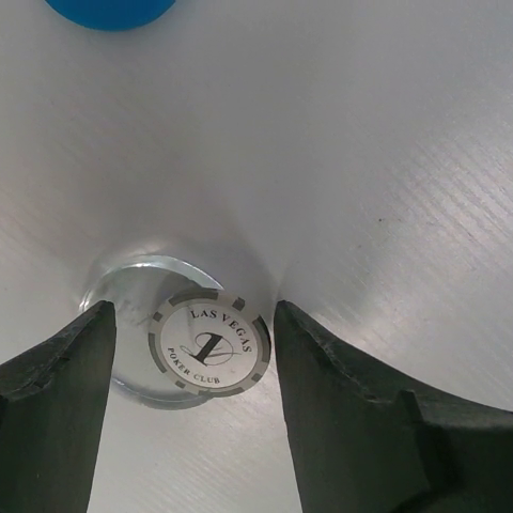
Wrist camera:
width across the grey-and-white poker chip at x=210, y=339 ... 4 cm
